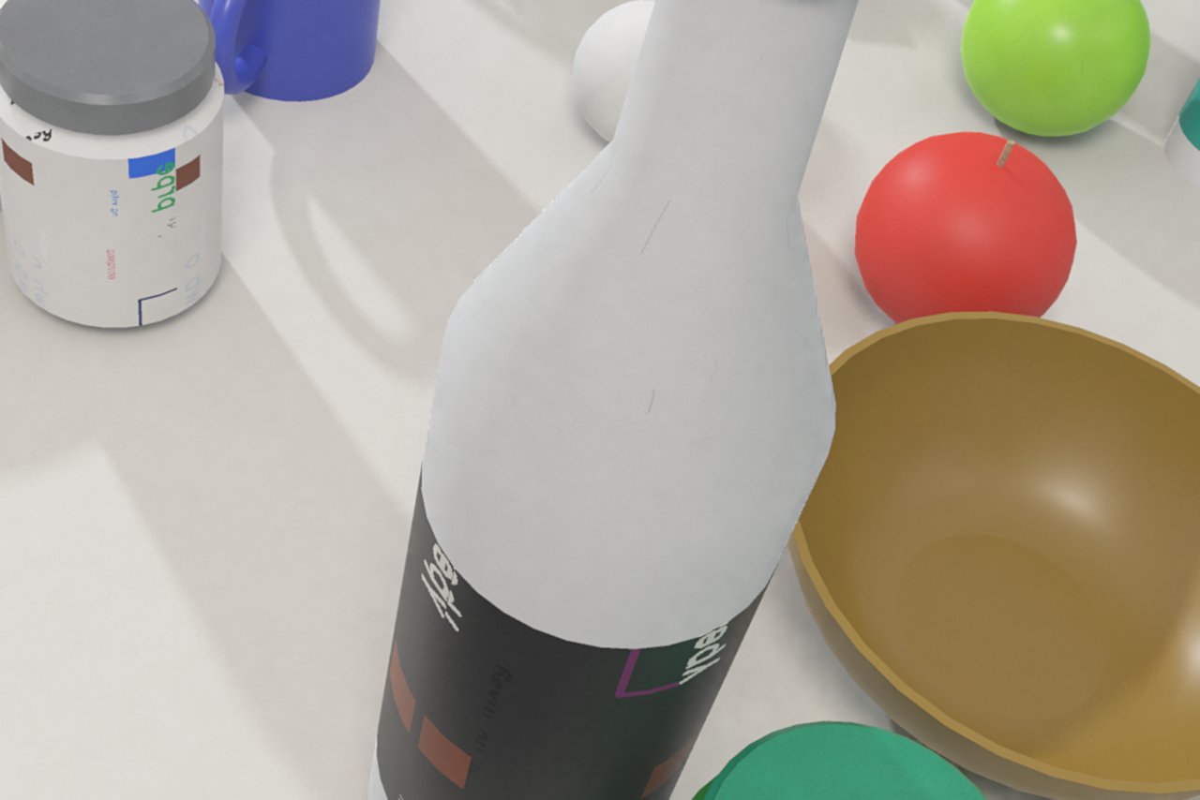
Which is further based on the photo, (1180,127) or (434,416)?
(1180,127)

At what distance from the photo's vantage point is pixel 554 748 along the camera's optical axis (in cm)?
34.3

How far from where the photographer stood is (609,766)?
13.84 inches

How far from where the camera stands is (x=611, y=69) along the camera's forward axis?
603 mm

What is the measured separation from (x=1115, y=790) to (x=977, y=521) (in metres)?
0.135

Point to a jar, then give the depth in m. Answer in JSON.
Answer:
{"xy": [111, 156], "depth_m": 0.476}

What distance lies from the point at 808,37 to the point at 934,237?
329mm

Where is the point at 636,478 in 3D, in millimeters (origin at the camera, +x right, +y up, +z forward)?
(6, -13, 282)

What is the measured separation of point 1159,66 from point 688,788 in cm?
44.8

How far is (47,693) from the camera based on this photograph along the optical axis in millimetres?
449

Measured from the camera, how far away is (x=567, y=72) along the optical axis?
66.7 cm

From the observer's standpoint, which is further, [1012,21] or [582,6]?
[582,6]

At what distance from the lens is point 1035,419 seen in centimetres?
55.0

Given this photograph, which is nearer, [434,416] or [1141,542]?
[434,416]

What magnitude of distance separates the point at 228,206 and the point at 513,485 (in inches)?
12.85

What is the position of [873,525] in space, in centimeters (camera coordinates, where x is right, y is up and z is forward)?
(8.8, -4.0, 53.1)

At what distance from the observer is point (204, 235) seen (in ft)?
1.724

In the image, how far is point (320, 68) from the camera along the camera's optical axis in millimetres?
617
